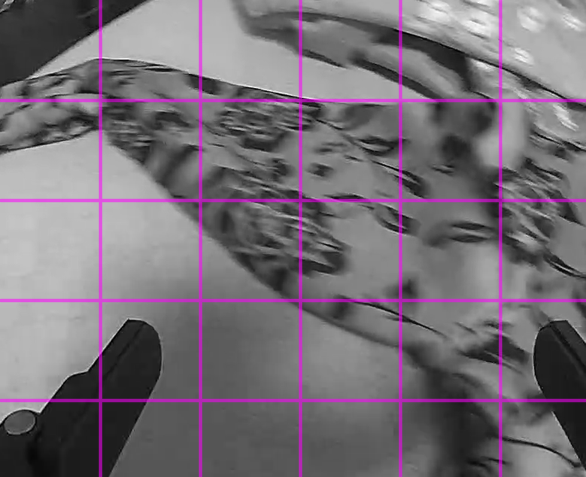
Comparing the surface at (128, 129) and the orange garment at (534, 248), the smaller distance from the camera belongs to the orange garment at (534, 248).
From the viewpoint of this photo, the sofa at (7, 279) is twenty-four centimetres away.
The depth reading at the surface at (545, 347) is nine centimetres.
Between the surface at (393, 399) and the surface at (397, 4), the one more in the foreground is the surface at (393, 399).
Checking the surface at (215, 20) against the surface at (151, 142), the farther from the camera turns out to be the surface at (215, 20).
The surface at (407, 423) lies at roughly eighteen centimetres from the camera.
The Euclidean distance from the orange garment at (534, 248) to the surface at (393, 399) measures ten centimetres.
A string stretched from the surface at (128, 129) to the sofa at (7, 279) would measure thirteen centimetres.
